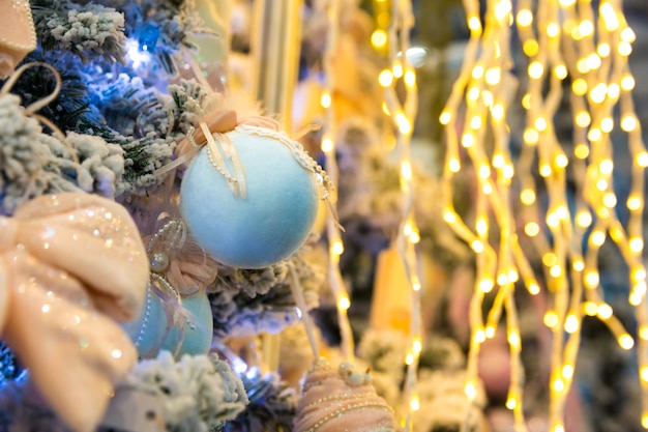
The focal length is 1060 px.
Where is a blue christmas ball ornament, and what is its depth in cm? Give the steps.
Location: (251, 197)
Edges: (211, 256), (290, 140)
Apparent size = √((290 − 211)² + (256 − 140)²) = 140 px
True size ≈ 8.0 cm
Depth = focal length × true size / apparent size = 1060 × 8.0 / 140 = 60.6 cm
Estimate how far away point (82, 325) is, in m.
0.53
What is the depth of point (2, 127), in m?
0.53
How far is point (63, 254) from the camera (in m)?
0.54
